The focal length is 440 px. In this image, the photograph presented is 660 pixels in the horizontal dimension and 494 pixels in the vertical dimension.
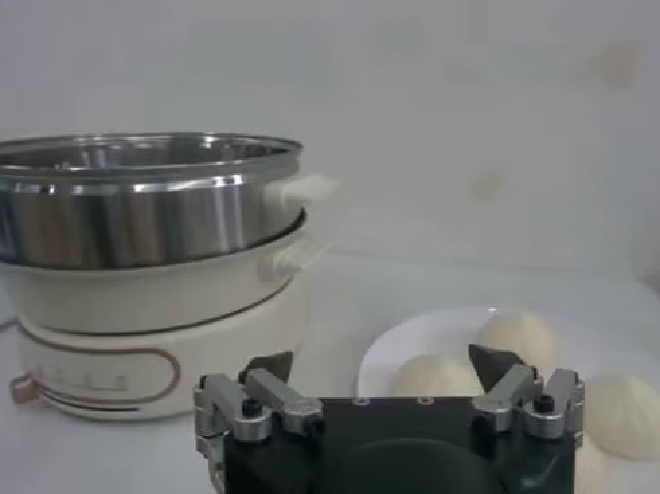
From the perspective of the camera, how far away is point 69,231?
0.30 m

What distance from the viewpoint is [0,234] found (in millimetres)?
320

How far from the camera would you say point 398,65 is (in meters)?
0.59

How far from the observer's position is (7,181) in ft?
0.99

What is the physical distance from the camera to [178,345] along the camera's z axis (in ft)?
1.13

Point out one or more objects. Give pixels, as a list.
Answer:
- baozi (520, 340)

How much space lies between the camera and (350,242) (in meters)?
0.72

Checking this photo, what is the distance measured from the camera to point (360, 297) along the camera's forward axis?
0.59 m

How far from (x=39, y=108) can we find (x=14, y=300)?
51.2 centimetres

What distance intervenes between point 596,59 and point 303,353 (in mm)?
511

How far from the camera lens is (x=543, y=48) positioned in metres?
0.55

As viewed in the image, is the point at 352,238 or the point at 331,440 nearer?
the point at 331,440

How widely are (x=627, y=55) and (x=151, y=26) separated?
0.64m

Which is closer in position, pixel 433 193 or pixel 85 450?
pixel 85 450

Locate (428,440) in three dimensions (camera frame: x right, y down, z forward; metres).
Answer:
(0.031, 0.062, 0.137)

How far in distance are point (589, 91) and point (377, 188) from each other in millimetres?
312

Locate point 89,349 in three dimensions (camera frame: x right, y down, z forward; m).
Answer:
(-0.178, 0.077, 0.340)

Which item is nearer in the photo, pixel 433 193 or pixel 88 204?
pixel 88 204
